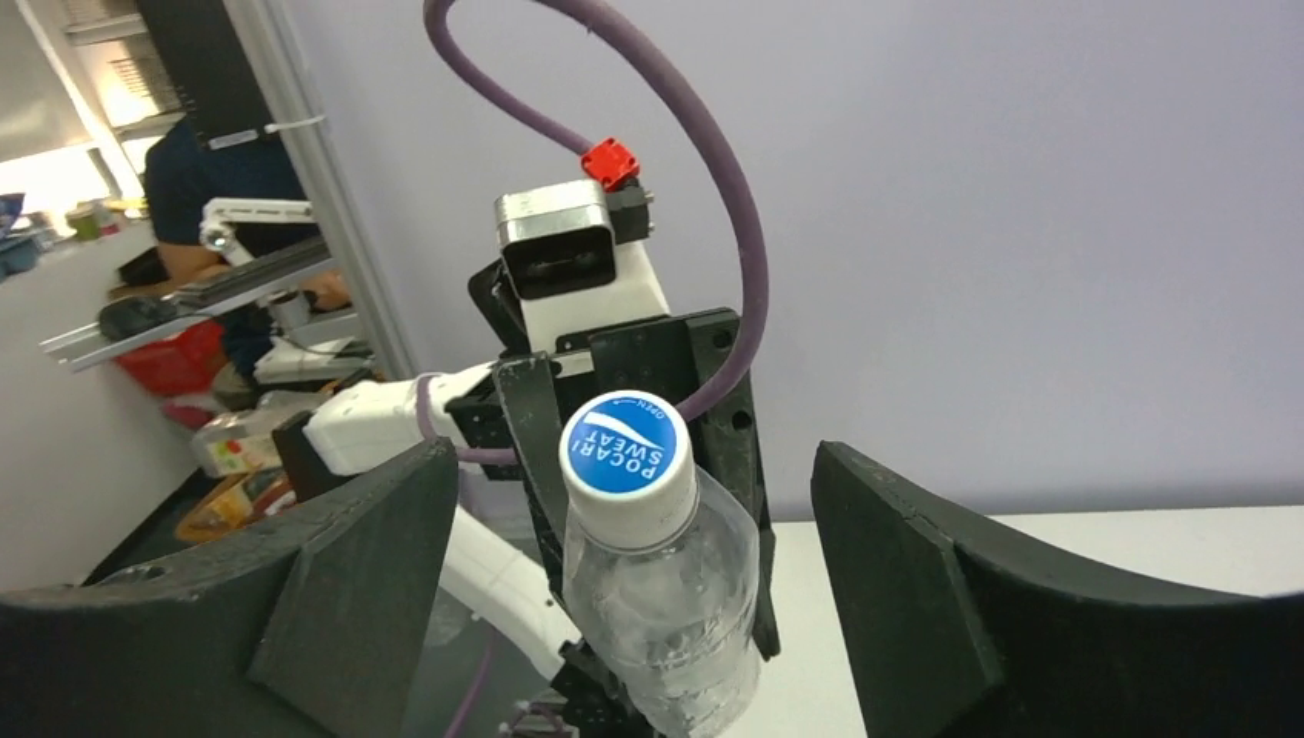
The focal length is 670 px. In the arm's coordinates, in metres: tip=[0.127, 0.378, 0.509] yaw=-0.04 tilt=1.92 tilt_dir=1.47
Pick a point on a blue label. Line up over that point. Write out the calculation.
Blue label: pixel (622, 442)
Spot straight below the gripper: (633, 449)
Offset right in the image ≈ -0.003 m
Offset up in the image ≈ -0.001 m
Image right, in the arm's axes = (cos(yaw), sin(yaw)) = (cos(-0.04), sin(-0.04)) = (0.999, -0.040)
Image up, in the arm's axes = (-sin(yaw), cos(yaw)) = (0.040, 0.999)
Move = offset right * image right + offset up * image up = -0.003 * (0.999, -0.040) + (-0.001) * (0.040, 0.999) = (-0.003, -0.001) m
Goal = tip + move = (0.127, 0.378) + (-0.003, -0.001) = (0.124, 0.377) m
Length of the move = sqrt((-0.003)^2 + (-0.001)^2) = 0.003 m
Already lined up (within 0.02 m)? 0.003 < 0.02, so yes
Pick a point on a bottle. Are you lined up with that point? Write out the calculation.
Bottle: pixel (663, 538)
Spot straight below the gripper: (633, 449)
Offset right in the image ≈ 0.003 m
Offset up in the image ≈ -0.005 m
Image right, in the arm's axes = (cos(yaw), sin(yaw)) = (cos(-0.04), sin(-0.04)) = (0.999, -0.040)
Image up, in the arm's axes = (-sin(yaw), cos(yaw)) = (0.040, 0.999)
Move = offset right * image right + offset up * image up = 0.003 * (0.999, -0.040) + (-0.005) * (0.040, 0.999) = (0.003, -0.005) m
Goal = tip + move = (0.127, 0.378) + (0.003, -0.005) = (0.130, 0.373) m
Length of the move = sqrt(0.003^2 + (-0.005)^2) = 0.006 m
Lined up (within 0.02 m)? 0.006 < 0.02, so yes
